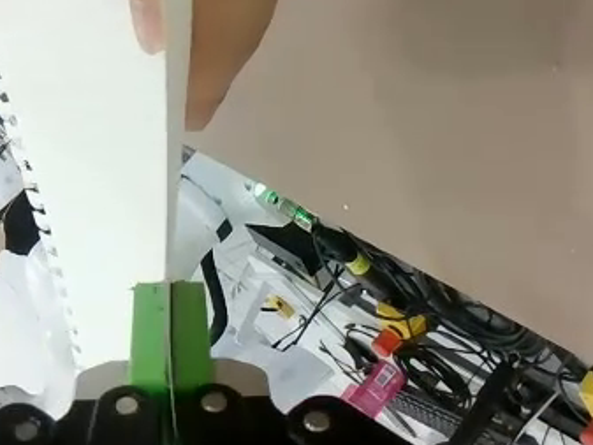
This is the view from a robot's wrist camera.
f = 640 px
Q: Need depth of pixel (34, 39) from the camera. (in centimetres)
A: 17.1 cm.
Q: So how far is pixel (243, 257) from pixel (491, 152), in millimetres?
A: 1002 mm.
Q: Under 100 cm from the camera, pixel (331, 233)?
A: Yes.
